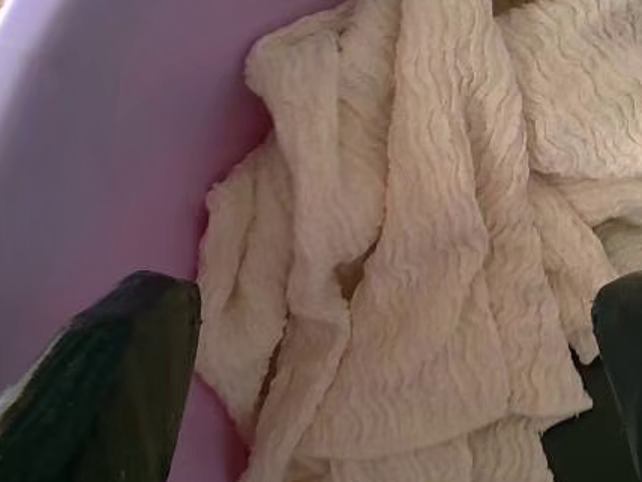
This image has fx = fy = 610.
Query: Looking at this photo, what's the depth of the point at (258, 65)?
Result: 13.5 centimetres from the camera.
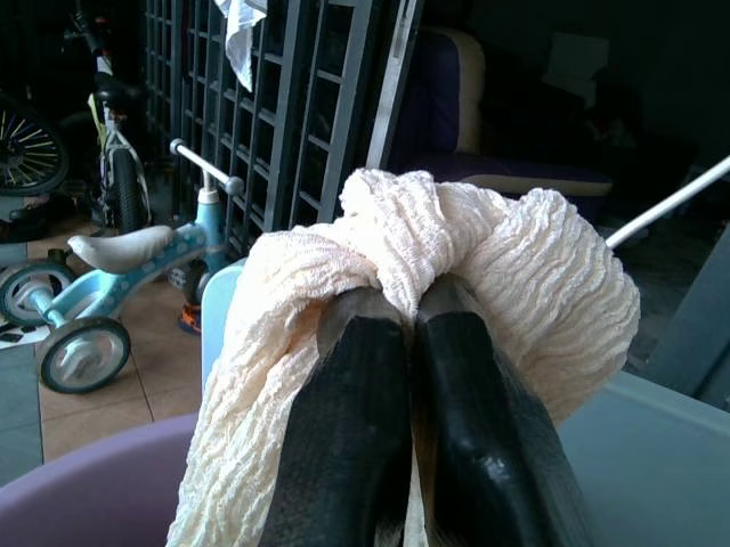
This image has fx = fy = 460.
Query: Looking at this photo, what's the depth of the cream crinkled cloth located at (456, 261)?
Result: 9.8 centimetres from the camera.
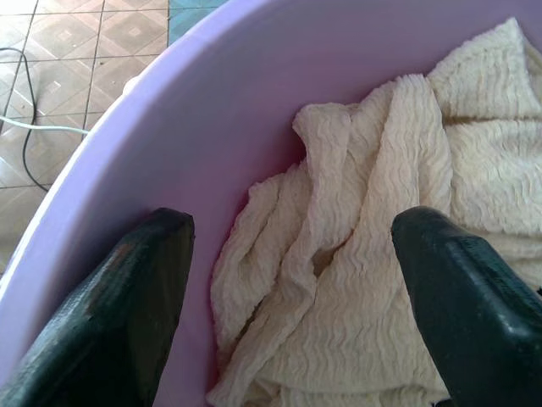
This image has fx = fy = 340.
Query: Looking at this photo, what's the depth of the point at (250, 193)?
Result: 13.9 centimetres from the camera.
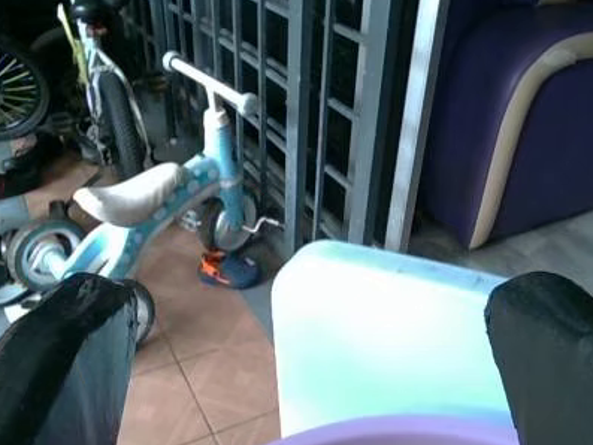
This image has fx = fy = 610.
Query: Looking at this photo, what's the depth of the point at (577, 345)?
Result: 7.6 centimetres from the camera.
